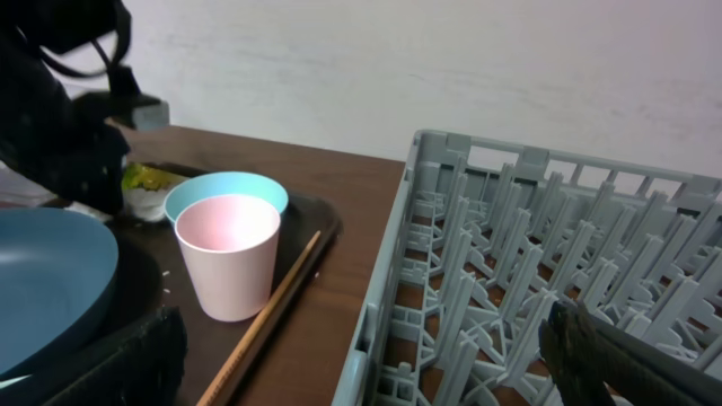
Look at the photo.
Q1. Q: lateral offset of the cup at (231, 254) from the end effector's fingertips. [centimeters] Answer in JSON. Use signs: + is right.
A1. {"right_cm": -8.3}

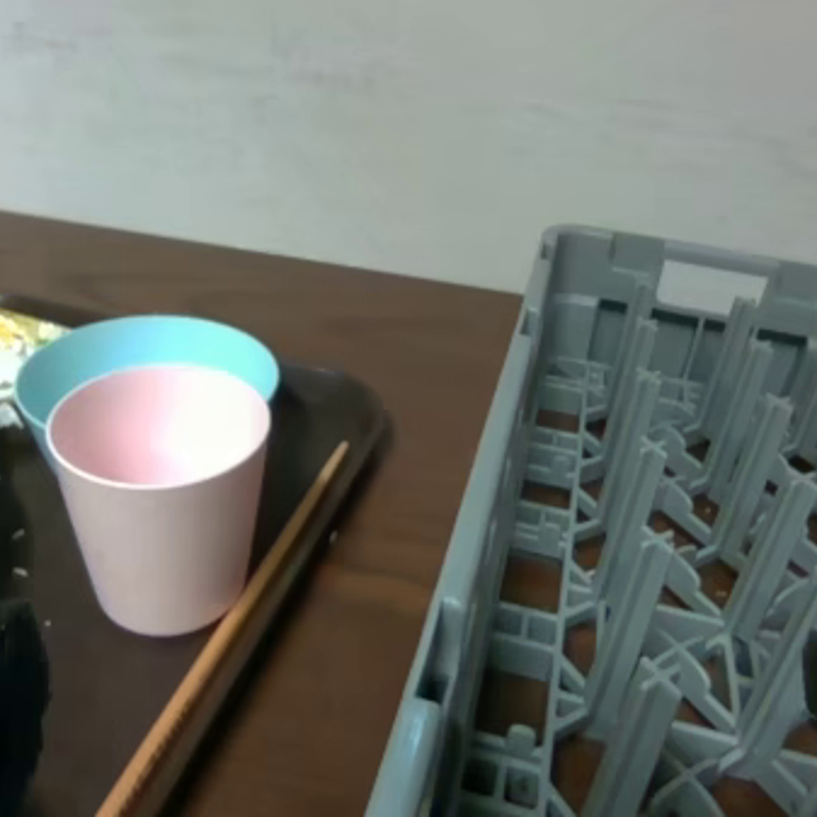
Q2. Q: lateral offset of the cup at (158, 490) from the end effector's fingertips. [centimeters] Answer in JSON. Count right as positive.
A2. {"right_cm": -7.9}

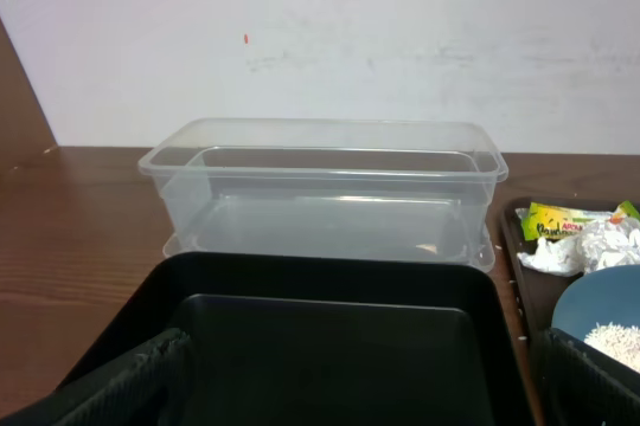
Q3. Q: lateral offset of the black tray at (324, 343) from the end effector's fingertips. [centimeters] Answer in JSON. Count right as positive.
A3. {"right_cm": -2.9}

